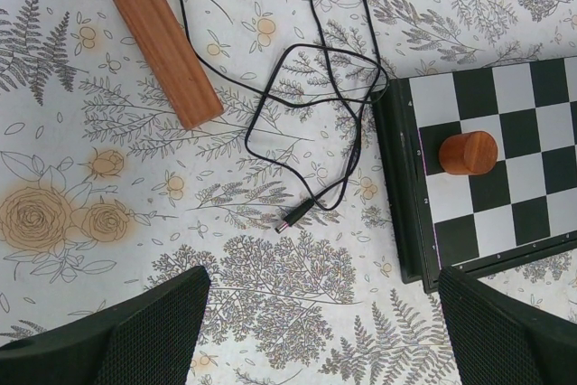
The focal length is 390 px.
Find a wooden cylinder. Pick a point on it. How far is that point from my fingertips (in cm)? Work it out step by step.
Where the fingertips would meet: pixel (324, 270), depth ≈ 14.9 cm
Wooden cylinder: pixel (468, 154), depth ≈ 25.8 cm
Forward = object depth − fingertip depth = 25.8 − 14.9 = 10.9 cm
Right of the fingertips ≈ 9.4 cm
Down from the fingertips ≈ -6.3 cm
Straight-line distance = √(forward² + right² + down²) = √(10.9² + 9.4² + (-6.3)²) = 15.7 cm
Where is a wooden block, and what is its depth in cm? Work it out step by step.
Pixel: (200, 94)
Edges: (151, 66), (190, 45)
Span in pixels = √((190 − 151)² + (66 − 45)²) = 44 px
Real span ≈ 2.9 cm
Depth = focal length × real span / span in pixels = 390 × 2.9 / 44 = 25.7 cm
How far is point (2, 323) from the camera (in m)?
0.246
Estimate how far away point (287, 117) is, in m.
0.290
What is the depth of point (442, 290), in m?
0.144
